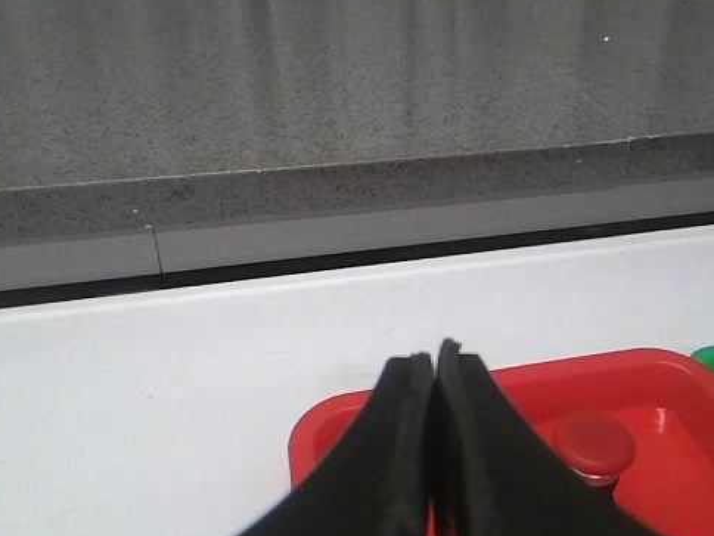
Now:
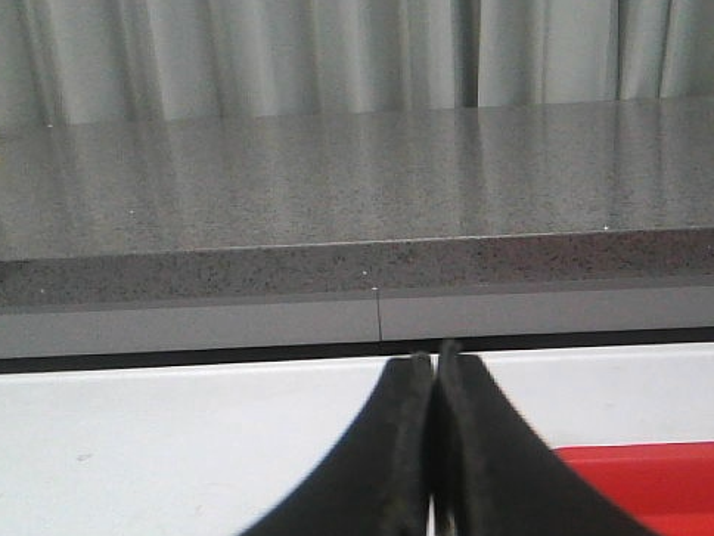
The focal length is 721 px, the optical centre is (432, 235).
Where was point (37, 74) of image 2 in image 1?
out of view
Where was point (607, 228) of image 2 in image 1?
[388, 155]
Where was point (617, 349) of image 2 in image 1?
[400, 265]
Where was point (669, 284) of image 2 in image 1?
[446, 204]
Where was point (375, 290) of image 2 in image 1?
[149, 227]
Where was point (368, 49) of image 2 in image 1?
out of view
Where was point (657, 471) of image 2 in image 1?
hidden
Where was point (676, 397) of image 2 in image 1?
[449, 316]
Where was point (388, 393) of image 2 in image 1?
on the gripper
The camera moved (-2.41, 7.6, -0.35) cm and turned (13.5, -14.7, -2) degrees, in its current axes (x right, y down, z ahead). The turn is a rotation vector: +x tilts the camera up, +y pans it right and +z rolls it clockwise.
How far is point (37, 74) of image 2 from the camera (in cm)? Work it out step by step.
Match in image 1: out of view, so can't triangulate
Depth by eye ≈ 115.5 cm
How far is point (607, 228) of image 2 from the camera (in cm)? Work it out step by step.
Match in image 1: (388, 155)
Lens distortion: small
Without the rotation = (388, 155) rotated by (-13.5, 14.7, 2) degrees = (576, 328)
Disparity in y = 328 - 228 = 100 px
Pixels from centre = 328 - 235 = 93 px
Depth = (focal length * move down - pixels from centre * move ahead) / disparity = (721 * 7.6 - 93 * (-0.35)) / 100 = (5479.6 - (-32.55)) / 100 = 5512.15 / 100 = 55.1 cm
